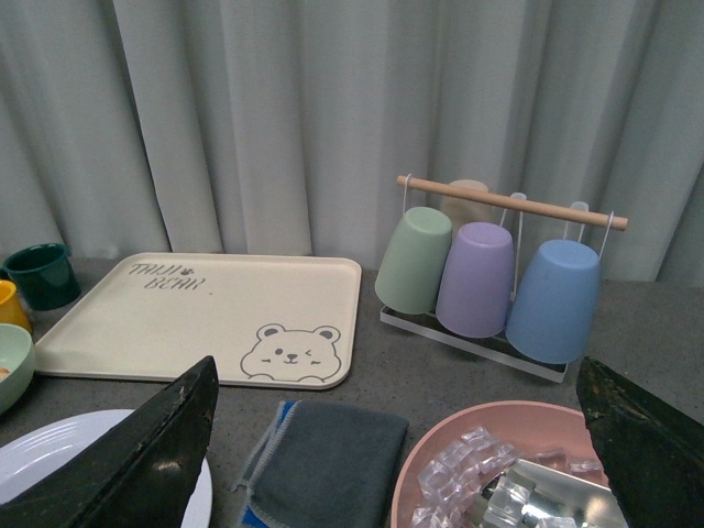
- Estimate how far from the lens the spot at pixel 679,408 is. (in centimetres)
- It's 45 cm away.
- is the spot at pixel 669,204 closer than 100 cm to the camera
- yes
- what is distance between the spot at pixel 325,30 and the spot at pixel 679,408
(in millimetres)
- It's about 584 mm.
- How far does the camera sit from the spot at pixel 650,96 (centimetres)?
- Close to 57 cm.
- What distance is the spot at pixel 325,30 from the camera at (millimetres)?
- The camera is 538 mm from the spot at pixel 325,30.
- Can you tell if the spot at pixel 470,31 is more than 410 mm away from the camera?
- yes
